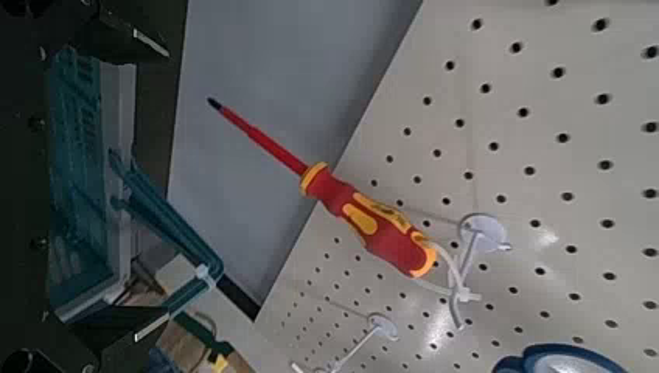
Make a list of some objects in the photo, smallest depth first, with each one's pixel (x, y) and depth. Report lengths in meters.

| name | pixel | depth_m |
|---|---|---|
| red yellow screwdriver | [383, 230] | 0.205 |
| white pegboard | [540, 117] | 0.218 |
| white pegboard hook | [482, 232] | 0.266 |
| white pegboard hook | [380, 325] | 0.371 |

